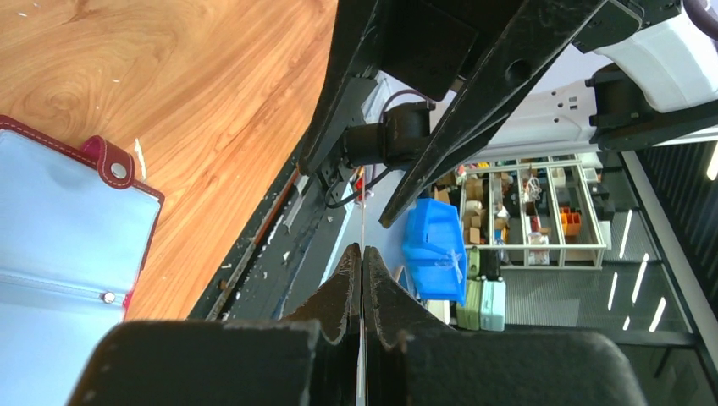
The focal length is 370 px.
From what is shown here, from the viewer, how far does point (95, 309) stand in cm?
21.8

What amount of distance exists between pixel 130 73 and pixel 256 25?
0.175m

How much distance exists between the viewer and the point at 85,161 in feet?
0.720

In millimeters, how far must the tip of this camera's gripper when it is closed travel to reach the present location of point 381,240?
568

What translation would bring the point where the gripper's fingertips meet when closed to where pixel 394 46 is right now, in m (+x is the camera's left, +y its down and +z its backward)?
(-0.015, -0.094, -0.026)

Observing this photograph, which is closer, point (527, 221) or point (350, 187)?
point (350, 187)

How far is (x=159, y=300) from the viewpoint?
26.6cm

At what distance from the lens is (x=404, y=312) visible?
0.079 metres

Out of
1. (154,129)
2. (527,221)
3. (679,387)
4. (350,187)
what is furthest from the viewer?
(527,221)

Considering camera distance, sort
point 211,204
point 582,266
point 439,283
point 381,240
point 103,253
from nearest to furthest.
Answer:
1. point 103,253
2. point 211,204
3. point 381,240
4. point 439,283
5. point 582,266

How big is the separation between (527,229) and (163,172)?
194.10 inches

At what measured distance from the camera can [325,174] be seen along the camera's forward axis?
50.2 cm

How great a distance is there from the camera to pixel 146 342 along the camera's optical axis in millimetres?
32

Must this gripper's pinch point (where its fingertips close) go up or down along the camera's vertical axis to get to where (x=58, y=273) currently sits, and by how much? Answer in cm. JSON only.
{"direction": "down", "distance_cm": 2.0}

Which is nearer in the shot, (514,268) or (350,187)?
(350,187)

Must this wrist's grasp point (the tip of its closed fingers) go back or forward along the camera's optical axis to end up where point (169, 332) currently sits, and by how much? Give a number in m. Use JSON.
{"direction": "back", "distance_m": 0.117}

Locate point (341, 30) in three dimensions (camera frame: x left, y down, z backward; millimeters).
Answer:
(9, -69, -143)

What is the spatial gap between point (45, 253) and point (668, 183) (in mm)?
5565

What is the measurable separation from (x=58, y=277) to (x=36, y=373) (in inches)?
1.94

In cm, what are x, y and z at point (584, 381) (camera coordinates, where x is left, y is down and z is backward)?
(-1.9, 1.5, -3.1)

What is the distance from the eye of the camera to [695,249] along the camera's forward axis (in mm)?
3861

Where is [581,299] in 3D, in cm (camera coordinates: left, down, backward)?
(-248.7, 106.8, -418.9)

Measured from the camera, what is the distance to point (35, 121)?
202 millimetres

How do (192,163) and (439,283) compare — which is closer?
(192,163)

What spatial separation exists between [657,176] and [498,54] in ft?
18.631

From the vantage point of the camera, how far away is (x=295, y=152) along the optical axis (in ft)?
1.482

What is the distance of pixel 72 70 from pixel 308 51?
32.0cm
